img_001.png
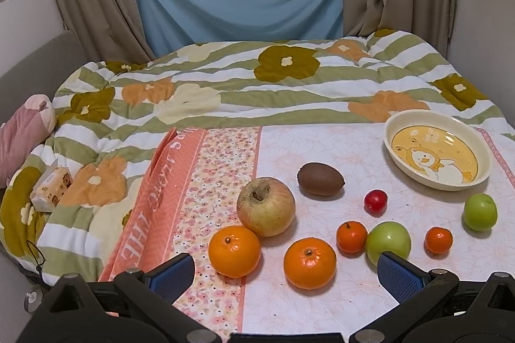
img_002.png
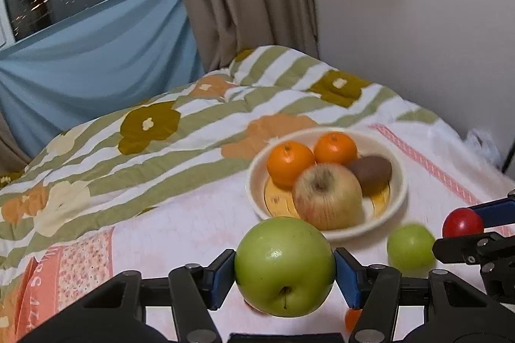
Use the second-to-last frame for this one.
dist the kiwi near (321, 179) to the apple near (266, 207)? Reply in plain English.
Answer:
10 cm or so.
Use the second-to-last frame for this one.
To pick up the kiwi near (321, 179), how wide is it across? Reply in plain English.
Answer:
About 7 cm across.
